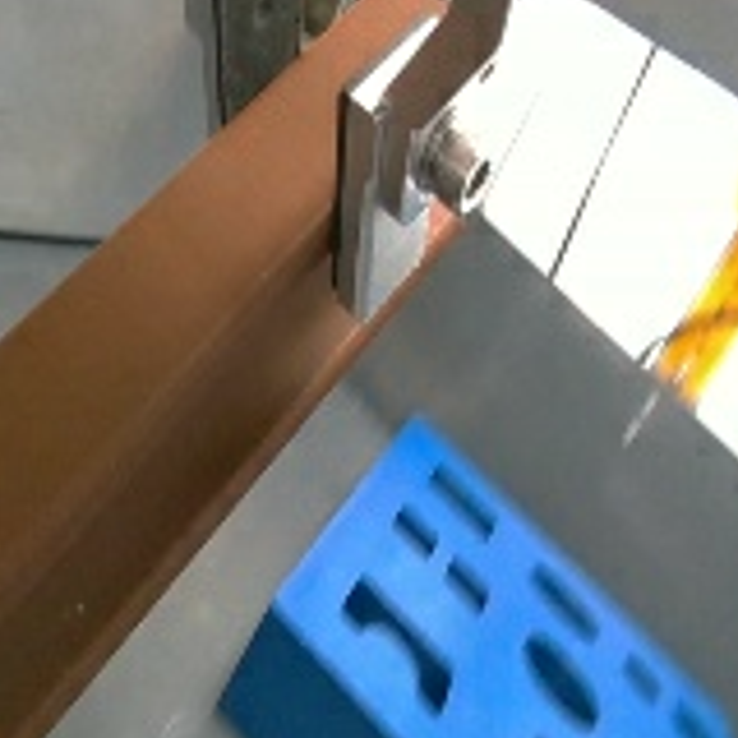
Is point (140, 302) nearer the camera than point (343, 385) is? Answer yes or no.
Yes
closer to camera: point (85, 375) or point (569, 366)?
point (85, 375)
Is it point (292, 223) or point (500, 343) that's closer to the camera?
point (292, 223)
Using depth, how far is point (85, 375) from point (569, 366) in mm?
465
how far apart point (343, 385) and point (292, 223)
Report lengths in mm.
463
Estimate depth: point (29, 680). Report lengths in mm.
119
